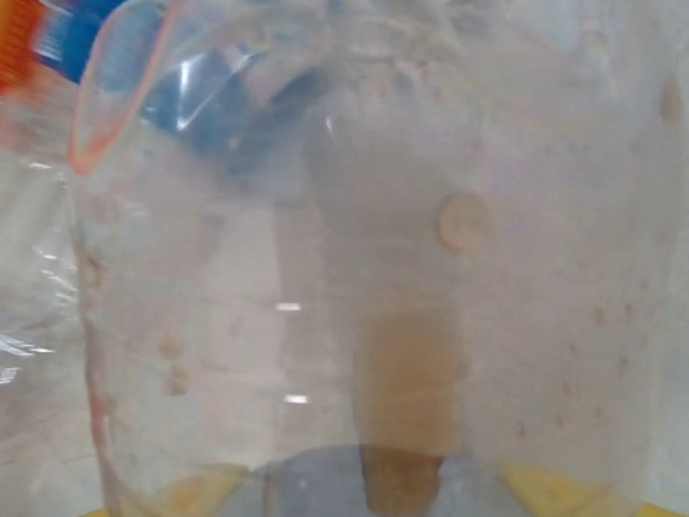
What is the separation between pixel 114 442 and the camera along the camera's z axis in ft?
0.592

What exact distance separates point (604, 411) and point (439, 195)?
72 mm

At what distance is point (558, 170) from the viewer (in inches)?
6.18

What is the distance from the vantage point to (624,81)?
0.512ft

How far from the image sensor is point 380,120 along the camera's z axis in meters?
0.173

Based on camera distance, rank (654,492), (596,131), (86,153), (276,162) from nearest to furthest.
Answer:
(654,492) < (596,131) < (276,162) < (86,153)

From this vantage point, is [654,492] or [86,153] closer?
[654,492]

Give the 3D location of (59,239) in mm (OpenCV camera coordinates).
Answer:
(-98, -7, 202)

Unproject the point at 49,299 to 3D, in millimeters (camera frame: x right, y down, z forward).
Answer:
(-101, 14, 199)

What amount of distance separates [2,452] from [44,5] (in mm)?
148

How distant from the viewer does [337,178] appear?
172mm

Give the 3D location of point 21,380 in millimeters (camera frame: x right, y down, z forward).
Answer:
(-109, 42, 196)

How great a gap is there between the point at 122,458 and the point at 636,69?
18.8 centimetres

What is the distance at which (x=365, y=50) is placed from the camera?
179mm

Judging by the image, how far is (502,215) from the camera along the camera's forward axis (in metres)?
0.159

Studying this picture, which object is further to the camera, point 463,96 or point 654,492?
point 463,96

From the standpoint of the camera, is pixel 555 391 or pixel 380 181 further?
pixel 380 181

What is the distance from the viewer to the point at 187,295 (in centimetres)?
18.0

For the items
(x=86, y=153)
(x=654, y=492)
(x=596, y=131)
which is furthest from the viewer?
(x=86, y=153)

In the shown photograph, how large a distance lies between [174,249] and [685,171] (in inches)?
5.82

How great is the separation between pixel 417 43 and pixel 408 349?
3.60 inches

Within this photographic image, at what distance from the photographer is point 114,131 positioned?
0.197 meters

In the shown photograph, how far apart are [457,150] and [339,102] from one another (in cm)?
3.9
